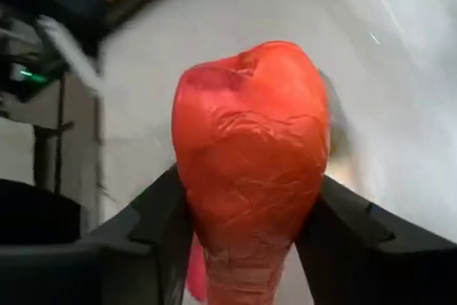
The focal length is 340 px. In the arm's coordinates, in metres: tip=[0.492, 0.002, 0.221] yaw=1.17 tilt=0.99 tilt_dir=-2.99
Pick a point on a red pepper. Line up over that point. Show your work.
Red pepper: pixel (251, 153)
Where the gripper would land: (391, 234)
Gap right in the picture ~ 0.023 m (measured in the arm's xy plane; from this camera angle, the point appears left of the landing spot)
Gap up in the picture ~ -0.005 m (measured in the arm's xy plane; from this camera angle, the point appears above the landing spot)
Picture right, in the arm's axes = (cos(yaw), sin(yaw)) = (cos(1.17), sin(1.17)) = (0.390, 0.921)
Picture up, in the arm's axes = (-sin(yaw), cos(yaw)) = (-0.921, 0.390)
Move = gap right * picture right + gap up * picture up = 0.023 * (0.390, 0.921) + (-0.005) * (-0.921, 0.390) = (0.014, 0.019) m
Goal = tip + move = (0.492, 0.002) + (0.014, 0.019) = (0.506, 0.021) m
Length of the move = sqrt(0.014**2 + 0.019**2) = 0.024 m
Lined up before moving (within 0.02 m)? 0.024 >= 0.02, so no
